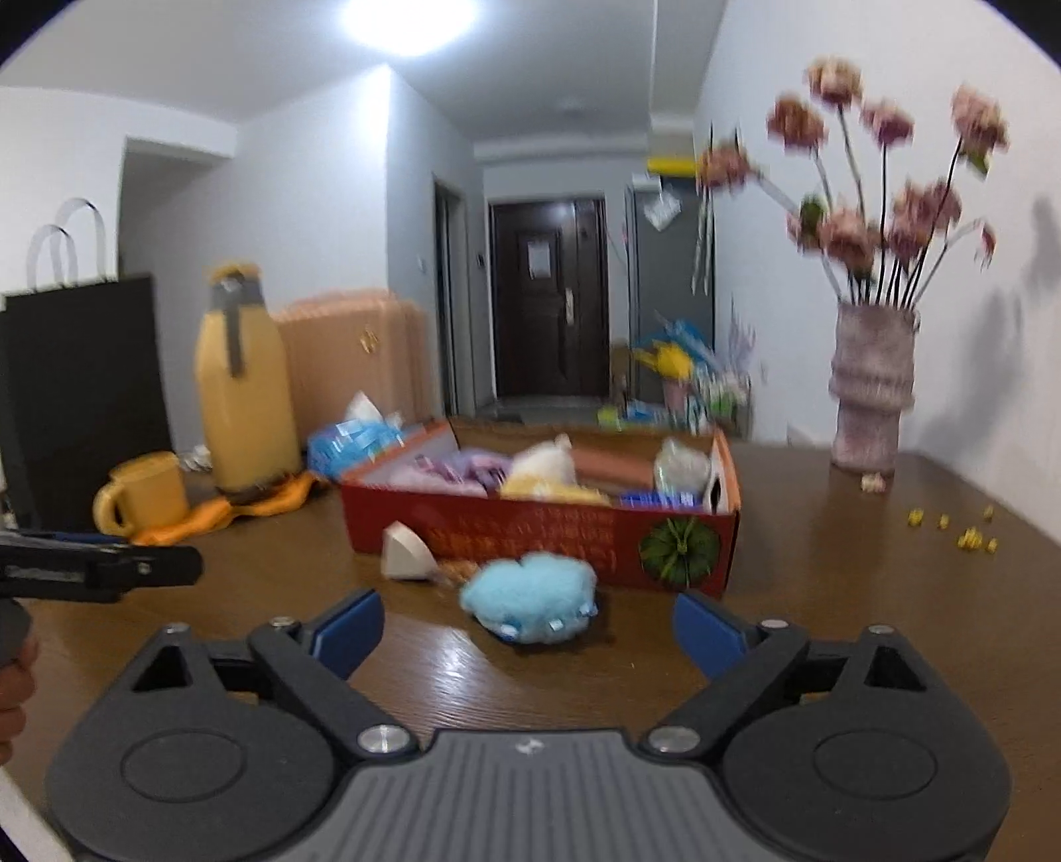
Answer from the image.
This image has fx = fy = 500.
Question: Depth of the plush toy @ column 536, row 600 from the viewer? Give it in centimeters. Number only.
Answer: 29.7

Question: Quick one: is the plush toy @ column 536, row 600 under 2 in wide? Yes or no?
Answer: no

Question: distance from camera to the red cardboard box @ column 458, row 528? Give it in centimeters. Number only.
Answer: 38.3

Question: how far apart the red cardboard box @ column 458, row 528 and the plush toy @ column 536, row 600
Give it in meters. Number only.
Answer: 0.111

